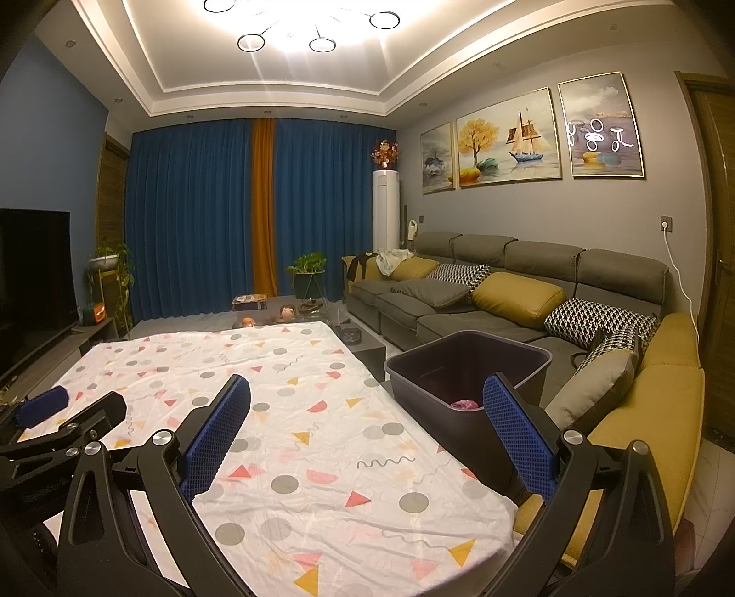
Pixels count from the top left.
1. The grey sofa seen at 490,324 — depth?
A) 287 cm
B) 159 cm
B
2. Estimate depth: the point at 509,112.
A) 747 cm
B) 370 cm
C) 183 cm
D) 90 cm
C
3. Need to know if the point at 305,94 is further from the camera than the bin seen at 469,363.
A) Yes
B) No
A
